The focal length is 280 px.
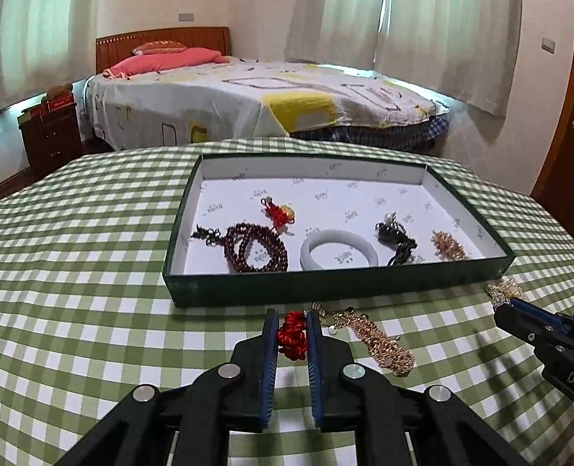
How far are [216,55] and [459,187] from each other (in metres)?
2.195

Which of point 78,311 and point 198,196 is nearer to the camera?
point 78,311

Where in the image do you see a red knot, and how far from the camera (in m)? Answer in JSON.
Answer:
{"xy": [278, 214], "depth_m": 0.277}

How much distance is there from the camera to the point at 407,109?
1081 millimetres

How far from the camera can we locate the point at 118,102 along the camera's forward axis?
1.033m

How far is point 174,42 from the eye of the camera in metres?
1.692

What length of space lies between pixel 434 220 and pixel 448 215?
0.115ft

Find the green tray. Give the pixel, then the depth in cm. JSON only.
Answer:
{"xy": [329, 286], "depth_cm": 19.6}

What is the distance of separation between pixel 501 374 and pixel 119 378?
0.285 m

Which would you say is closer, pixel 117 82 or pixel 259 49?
pixel 117 82

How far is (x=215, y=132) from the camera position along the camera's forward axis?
24.54 inches

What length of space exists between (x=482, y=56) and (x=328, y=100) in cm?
128.9

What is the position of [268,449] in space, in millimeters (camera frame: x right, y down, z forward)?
(-11, 118, 118)

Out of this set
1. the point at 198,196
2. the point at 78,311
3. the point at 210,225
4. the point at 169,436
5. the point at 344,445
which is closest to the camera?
the point at 169,436

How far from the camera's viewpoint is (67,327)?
158 millimetres

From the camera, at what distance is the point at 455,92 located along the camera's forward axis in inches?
50.49

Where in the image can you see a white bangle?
[338,252]

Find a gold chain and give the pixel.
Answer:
[376, 342]

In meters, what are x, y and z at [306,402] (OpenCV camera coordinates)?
(0.011, 0.101, 0.143)

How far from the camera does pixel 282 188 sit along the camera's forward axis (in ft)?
1.123

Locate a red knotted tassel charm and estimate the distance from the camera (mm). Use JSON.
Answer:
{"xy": [292, 342], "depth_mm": 112}

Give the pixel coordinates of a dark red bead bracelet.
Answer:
[255, 252]

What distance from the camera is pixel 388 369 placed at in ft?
0.532
